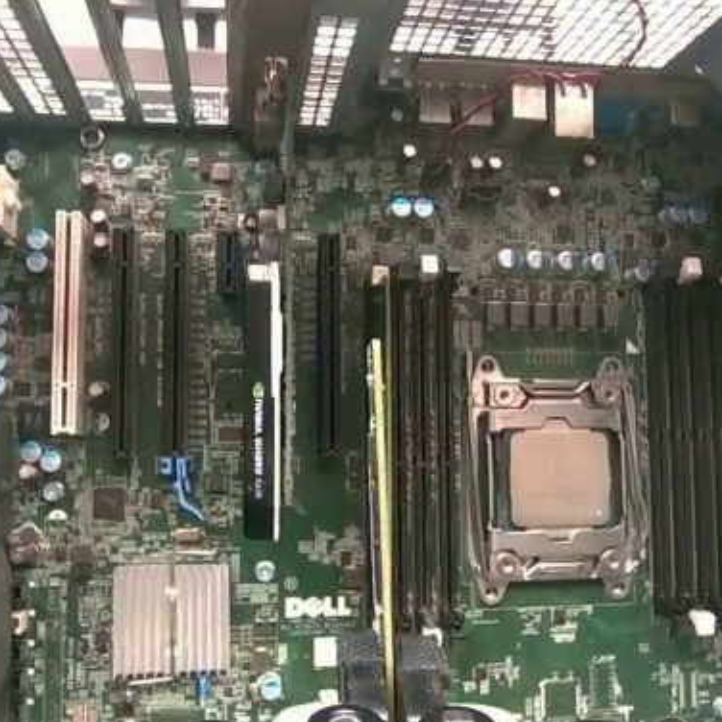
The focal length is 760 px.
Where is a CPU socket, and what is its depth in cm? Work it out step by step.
Pixel: (553, 481)
Endpoints: (555, 381), (555, 580)
Apparent span = 580 - 381 = 199 px
Actual span ~ 8.3 cm
Depth = focal length * actual span / apparent span = 760 * 8.3 / 199 = 31.7 cm
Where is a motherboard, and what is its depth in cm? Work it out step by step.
Pixel: (202, 304)
Endpoints: (13, 466), (654, 432)
Apparent span = sqrt((654 - 13)**2 + (466 - 432)**2) = 642 px
Actual span ~ 26.5 cm
Depth = focal length * actual span / apparent span = 760 * 26.5 / 642 = 31.4 cm
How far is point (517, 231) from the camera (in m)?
0.328
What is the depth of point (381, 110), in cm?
31.6
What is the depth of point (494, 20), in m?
0.264
